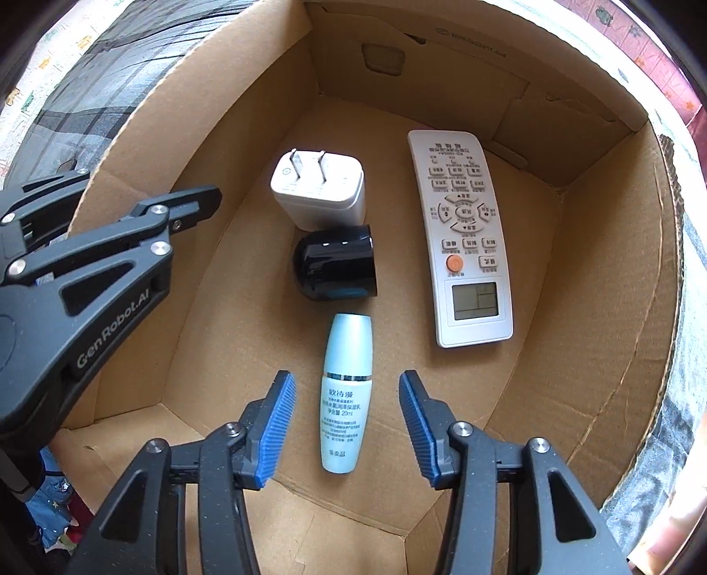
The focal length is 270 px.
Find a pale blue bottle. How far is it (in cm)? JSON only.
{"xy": [346, 394], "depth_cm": 13.0}
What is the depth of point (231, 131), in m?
0.116
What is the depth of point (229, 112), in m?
0.103
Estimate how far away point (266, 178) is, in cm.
16.7
